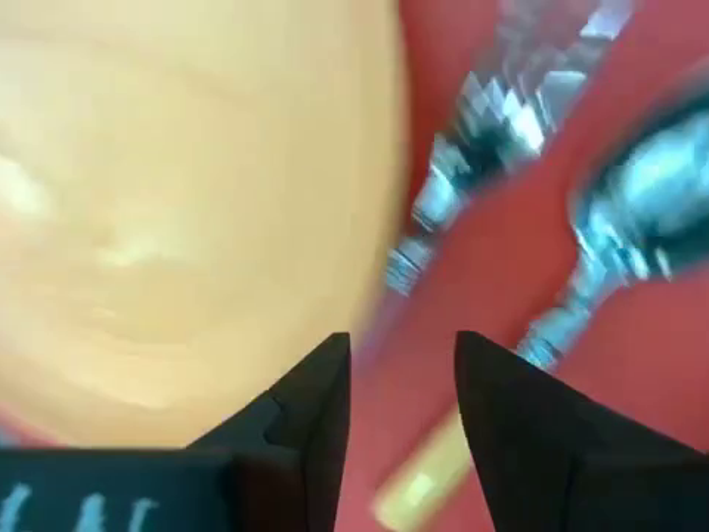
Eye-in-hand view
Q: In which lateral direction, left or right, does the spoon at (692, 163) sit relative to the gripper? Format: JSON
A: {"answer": "right"}
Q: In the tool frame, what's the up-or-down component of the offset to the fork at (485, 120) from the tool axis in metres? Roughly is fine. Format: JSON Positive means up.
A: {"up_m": 0.05}
